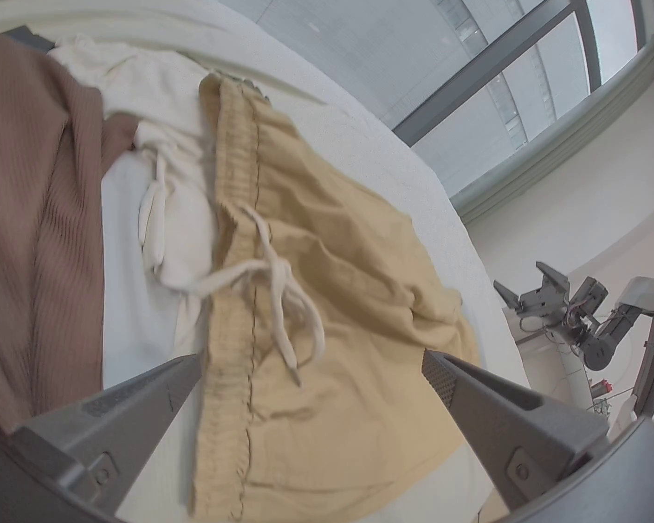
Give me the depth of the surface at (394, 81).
109 centimetres
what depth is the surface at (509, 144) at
140 centimetres
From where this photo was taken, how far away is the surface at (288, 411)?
15 centimetres
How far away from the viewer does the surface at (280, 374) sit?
16 centimetres
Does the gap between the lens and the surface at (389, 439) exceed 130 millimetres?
yes
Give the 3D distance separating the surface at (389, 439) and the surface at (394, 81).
149 centimetres
